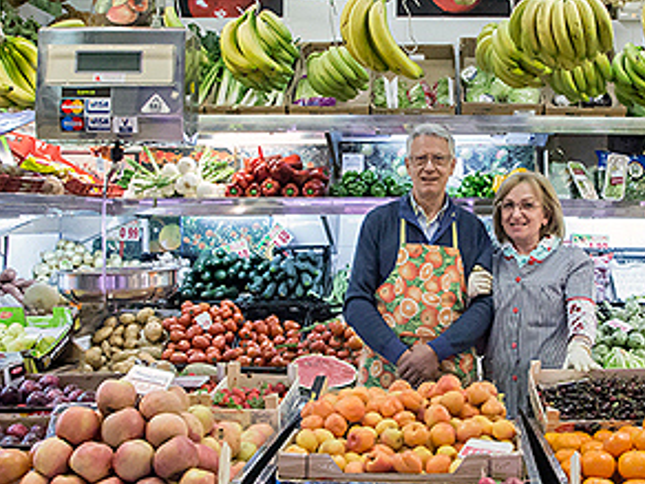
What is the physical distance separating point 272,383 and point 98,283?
0.83 m

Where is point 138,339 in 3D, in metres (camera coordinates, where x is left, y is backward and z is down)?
(1.09, -4.69, 0.59)

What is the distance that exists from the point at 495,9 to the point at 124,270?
5.30m

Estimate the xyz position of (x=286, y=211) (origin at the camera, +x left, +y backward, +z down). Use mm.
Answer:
(234, -5182, -211)

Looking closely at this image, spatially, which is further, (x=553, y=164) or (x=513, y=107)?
(x=553, y=164)

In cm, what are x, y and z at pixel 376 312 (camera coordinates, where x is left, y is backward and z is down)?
(-24, -319, 30)

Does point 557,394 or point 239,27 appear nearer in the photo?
point 557,394

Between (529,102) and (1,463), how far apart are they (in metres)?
3.66

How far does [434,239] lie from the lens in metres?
3.26

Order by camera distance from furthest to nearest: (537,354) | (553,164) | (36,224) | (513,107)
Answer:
(36,224) > (553,164) > (513,107) > (537,354)

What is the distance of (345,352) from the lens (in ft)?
14.3

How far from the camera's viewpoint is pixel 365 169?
5.62m

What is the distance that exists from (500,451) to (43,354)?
279 centimetres

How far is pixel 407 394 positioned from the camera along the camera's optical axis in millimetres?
2328

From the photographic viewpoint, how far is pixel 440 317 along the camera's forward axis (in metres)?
3.22

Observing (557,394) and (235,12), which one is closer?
(557,394)

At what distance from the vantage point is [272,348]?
182 inches

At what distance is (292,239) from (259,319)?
93 cm

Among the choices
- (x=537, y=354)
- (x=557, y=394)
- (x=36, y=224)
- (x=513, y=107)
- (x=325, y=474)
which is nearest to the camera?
(x=325, y=474)

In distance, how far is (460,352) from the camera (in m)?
3.16

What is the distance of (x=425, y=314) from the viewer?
3229 millimetres

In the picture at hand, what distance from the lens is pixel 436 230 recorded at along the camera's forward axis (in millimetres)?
3270

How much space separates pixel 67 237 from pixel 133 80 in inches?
172
